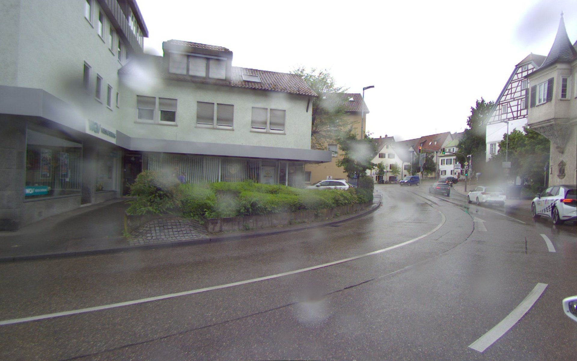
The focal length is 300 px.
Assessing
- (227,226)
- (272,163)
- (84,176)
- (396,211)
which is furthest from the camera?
(272,163)

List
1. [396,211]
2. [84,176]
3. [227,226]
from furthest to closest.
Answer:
[396,211] > [84,176] > [227,226]

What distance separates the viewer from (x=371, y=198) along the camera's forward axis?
20831 mm

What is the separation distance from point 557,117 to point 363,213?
1592cm

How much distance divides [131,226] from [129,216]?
287 millimetres

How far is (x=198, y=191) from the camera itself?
30.8 ft

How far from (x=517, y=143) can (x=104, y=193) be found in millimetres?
44205

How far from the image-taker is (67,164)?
506 inches

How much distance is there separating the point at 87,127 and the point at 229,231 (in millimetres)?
6278

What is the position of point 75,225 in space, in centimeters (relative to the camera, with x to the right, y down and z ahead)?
(-627, 119, 861)

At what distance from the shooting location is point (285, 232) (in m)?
10.8

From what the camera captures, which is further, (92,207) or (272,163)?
(272,163)

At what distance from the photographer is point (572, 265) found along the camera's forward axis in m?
10.8

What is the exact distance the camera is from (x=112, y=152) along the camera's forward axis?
1614cm

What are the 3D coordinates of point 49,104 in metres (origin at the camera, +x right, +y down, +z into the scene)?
(-6.40, -1.98, 7.83)

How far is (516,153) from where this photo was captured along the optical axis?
1226 inches

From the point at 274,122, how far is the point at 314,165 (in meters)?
14.0

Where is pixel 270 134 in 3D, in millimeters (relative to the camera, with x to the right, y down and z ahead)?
(-1297, -2928, 18752)

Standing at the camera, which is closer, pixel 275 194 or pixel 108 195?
pixel 275 194

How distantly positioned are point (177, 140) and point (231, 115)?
141 inches

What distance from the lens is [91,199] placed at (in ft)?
43.3

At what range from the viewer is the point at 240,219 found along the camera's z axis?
9.53 m
